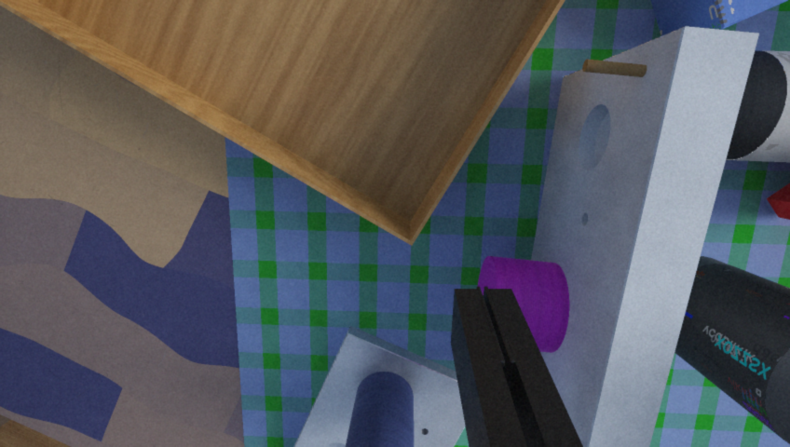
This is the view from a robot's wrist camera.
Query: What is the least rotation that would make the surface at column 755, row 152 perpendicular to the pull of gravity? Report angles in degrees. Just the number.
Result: 58
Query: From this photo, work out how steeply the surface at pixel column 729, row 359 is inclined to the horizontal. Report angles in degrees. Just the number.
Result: 90
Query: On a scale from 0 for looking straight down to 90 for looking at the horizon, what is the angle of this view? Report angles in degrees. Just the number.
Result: 12
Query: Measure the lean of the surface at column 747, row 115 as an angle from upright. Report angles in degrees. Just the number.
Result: 60
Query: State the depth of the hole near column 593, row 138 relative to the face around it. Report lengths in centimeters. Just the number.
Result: 0.7
